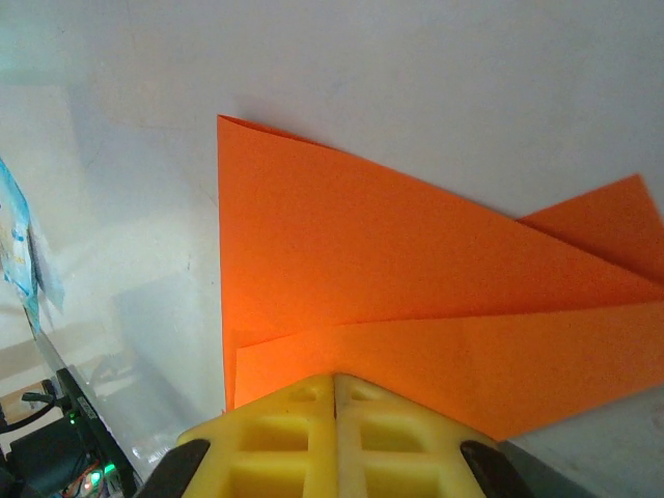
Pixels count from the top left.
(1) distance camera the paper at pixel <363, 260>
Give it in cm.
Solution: 7.6 centimeters
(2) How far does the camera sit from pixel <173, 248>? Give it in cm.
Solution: 14.3 centimeters
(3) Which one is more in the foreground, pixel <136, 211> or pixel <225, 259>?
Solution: pixel <225, 259>
